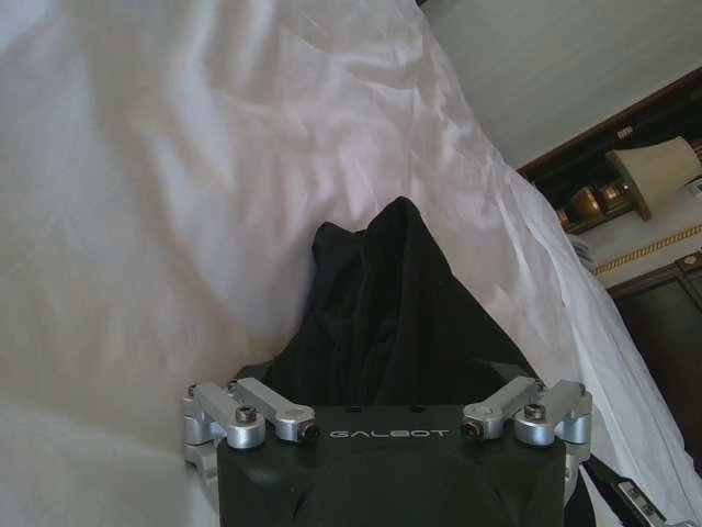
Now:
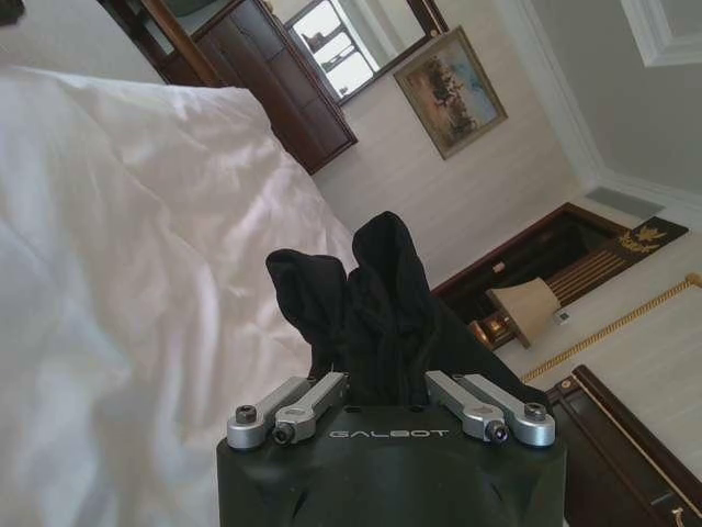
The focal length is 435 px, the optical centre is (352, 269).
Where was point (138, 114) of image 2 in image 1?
out of view
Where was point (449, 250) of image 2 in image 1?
[565, 111]
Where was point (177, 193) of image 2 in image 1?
out of view
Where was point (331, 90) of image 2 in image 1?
out of view
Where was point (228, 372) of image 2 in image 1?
[283, 64]
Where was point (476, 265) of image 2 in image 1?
[597, 129]
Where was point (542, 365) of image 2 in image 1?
[662, 240]
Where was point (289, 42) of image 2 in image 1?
out of view
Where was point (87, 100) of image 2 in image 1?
out of view
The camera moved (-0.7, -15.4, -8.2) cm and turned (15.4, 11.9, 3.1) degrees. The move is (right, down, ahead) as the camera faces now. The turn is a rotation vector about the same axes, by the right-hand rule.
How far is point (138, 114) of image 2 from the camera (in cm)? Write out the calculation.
Same point in image 1: out of view, so can't triangulate
Depth by eye ≈ 51.8 cm
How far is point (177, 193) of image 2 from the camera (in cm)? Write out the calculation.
Same point in image 1: out of view, so can't triangulate
Depth by eye ≈ 53.2 cm
